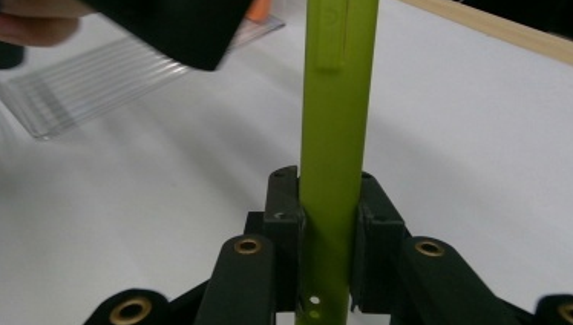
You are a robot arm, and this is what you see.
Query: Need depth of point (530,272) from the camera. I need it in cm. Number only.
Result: 17.4
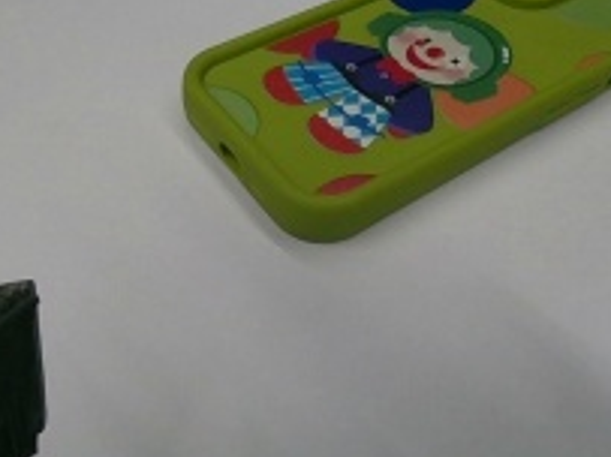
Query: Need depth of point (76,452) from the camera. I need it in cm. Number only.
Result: 13.6
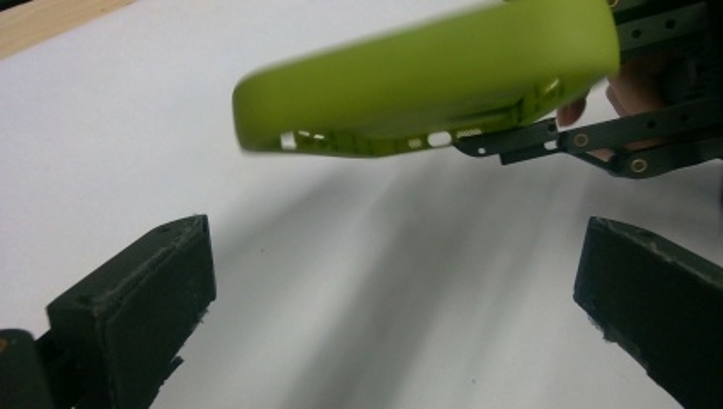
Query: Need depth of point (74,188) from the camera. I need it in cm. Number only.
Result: 20.5
